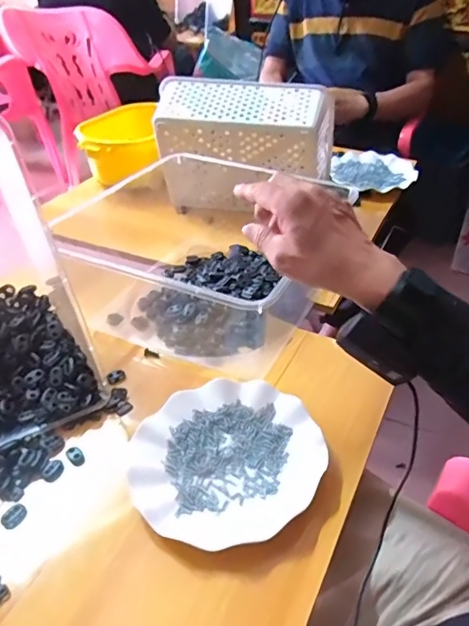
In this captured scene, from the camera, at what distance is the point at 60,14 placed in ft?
5.505

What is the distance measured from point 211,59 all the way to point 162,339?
1.451 m

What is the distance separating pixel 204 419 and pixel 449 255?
1.430 m

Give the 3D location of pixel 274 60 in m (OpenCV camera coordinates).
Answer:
(0.125, -0.736, 1.426)

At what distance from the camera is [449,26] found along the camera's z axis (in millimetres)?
1373

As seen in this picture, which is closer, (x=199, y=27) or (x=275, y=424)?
(x=275, y=424)

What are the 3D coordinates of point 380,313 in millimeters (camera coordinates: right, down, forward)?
(121, 1, 384)

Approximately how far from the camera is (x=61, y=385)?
541mm

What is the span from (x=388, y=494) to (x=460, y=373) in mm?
183

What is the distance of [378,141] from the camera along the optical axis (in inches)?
51.49

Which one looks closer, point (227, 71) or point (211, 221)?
point (211, 221)

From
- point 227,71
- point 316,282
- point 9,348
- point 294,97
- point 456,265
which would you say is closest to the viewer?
point 316,282

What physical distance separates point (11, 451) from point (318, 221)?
0.378 meters

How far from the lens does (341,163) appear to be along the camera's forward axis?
1029 mm

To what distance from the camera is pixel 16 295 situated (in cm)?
59.8

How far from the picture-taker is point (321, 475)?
435mm

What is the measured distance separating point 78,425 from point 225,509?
199 millimetres

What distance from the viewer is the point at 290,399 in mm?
511

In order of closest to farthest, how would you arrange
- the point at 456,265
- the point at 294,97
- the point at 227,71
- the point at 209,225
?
the point at 294,97
the point at 209,225
the point at 456,265
the point at 227,71

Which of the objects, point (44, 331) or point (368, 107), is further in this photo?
point (368, 107)

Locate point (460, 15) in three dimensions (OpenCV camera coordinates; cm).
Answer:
(66.2, -86.9, 135.8)

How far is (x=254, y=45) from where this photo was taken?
5.554ft

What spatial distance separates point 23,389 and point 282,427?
0.284m
